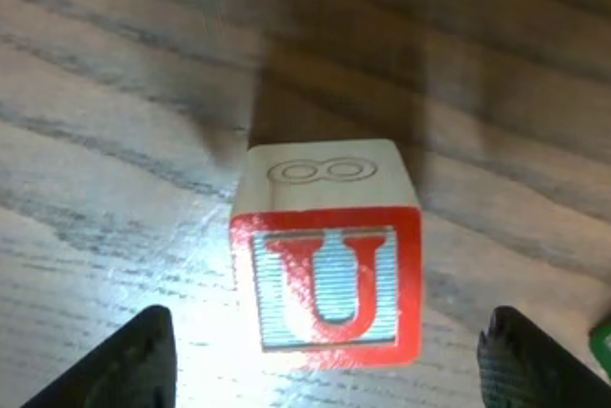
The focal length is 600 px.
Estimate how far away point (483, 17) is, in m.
0.112
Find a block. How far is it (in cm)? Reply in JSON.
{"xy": [326, 214], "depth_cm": 9.1}
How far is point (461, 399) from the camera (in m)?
0.141
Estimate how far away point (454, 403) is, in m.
0.141
